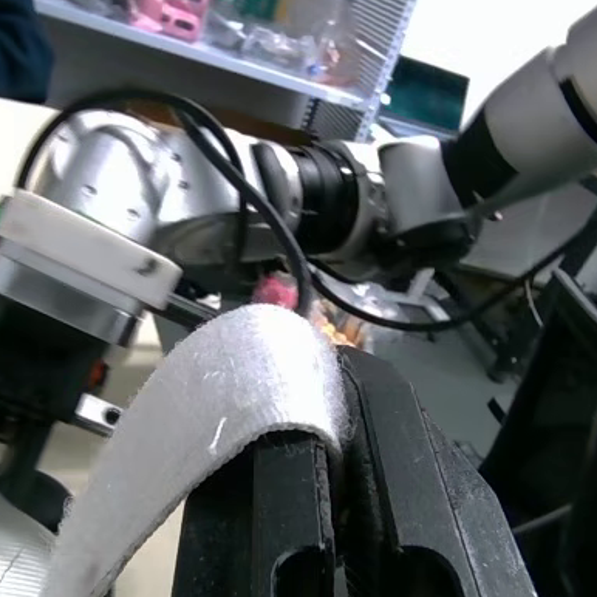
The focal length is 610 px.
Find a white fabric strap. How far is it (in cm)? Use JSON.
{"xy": [255, 373], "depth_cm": 7.0}
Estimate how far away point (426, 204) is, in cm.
33.1
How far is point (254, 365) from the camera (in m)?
0.07
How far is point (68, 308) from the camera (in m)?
0.18
